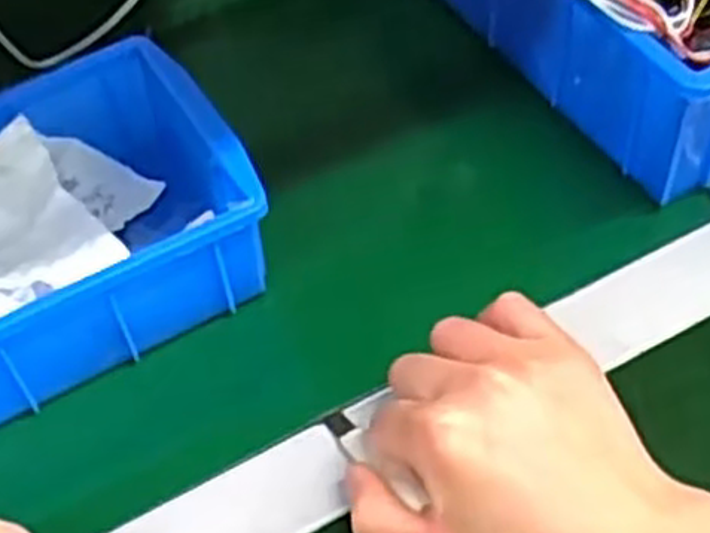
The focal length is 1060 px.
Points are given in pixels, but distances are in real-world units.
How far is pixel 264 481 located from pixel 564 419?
126mm

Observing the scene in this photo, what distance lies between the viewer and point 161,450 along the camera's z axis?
0.612 metres

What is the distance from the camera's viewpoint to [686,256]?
0.478 m

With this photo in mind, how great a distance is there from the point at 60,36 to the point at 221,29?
0.382ft

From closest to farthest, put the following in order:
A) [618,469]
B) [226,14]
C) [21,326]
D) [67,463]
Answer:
[618,469]
[21,326]
[67,463]
[226,14]

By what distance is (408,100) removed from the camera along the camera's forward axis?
65.9cm

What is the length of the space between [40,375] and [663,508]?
25.1 cm

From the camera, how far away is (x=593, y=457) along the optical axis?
372 mm

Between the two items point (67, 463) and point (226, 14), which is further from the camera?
point (226, 14)

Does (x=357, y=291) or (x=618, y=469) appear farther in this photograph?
(x=357, y=291)

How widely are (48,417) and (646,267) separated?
0.323 m

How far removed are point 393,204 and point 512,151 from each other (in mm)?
81

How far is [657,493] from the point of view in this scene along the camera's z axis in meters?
0.368

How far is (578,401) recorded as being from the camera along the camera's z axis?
15.05 inches

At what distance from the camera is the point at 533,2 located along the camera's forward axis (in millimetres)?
516

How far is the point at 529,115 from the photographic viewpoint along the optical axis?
0.589 metres

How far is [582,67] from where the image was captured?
503 mm

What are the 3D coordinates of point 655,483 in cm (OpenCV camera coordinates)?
(10.5, 7.6, 37.2)

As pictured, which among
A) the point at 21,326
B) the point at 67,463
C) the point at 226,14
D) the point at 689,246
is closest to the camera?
the point at 21,326

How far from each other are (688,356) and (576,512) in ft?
0.350

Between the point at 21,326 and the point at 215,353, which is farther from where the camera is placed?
the point at 215,353

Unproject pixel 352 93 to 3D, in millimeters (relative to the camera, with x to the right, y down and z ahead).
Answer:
(-2, -109, 674)

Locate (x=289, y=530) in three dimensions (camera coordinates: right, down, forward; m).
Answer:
(-0.026, 0.103, 0.411)
